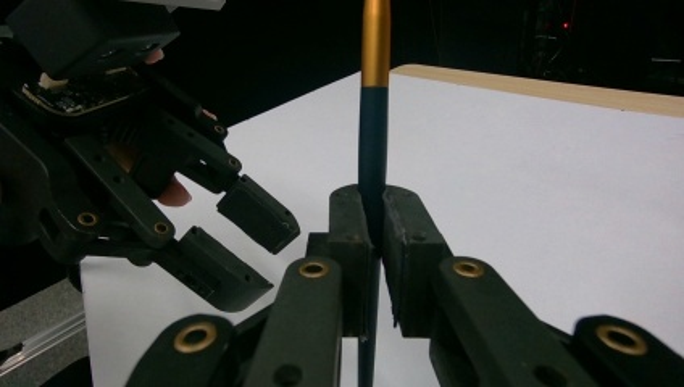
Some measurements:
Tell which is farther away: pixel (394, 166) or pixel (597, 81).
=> Pixel (597, 81)
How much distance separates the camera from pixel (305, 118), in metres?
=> Approximately 0.501 meters
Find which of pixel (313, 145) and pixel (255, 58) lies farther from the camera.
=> Pixel (255, 58)
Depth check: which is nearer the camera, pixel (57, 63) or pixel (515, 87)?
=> Pixel (57, 63)
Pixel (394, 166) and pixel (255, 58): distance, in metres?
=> Approximately 1.079 meters
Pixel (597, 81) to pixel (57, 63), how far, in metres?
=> Approximately 2.093 meters
